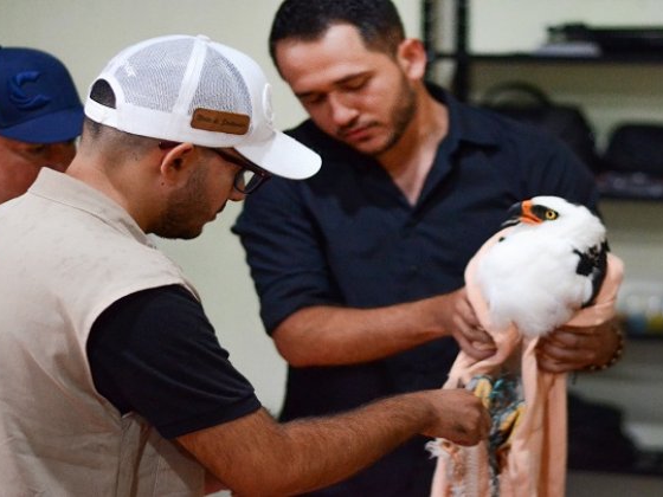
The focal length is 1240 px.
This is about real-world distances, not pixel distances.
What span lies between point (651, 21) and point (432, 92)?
78.6 inches

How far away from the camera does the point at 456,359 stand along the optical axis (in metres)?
1.86

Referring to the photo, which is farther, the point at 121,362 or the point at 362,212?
the point at 362,212

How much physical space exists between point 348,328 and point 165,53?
61cm

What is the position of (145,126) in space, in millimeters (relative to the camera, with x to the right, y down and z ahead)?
(-200, -131, 1333)

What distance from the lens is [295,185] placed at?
6.51 feet

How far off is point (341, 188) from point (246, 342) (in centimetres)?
30

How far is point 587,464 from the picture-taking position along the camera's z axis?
3669 millimetres

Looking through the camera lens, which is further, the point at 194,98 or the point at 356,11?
the point at 356,11

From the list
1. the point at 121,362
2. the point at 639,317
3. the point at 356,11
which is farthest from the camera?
the point at 639,317

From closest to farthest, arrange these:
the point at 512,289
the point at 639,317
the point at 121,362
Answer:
the point at 121,362 < the point at 512,289 < the point at 639,317

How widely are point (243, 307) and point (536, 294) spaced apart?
0.50m

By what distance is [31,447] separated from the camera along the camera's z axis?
1.28 m

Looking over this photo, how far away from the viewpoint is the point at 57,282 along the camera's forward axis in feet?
4.06

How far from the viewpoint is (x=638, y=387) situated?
13.0 feet

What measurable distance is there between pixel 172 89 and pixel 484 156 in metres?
0.78

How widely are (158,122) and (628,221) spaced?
9.34ft

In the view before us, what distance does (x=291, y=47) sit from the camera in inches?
74.2

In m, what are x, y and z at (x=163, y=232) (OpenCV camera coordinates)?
(-0.19, -0.02, 1.39)

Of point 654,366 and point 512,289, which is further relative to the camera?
point 654,366

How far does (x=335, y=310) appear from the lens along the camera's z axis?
1877mm

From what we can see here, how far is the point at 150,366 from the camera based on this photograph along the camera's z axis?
123 cm

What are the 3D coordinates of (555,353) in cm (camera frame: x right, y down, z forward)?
(31, 15, 171)
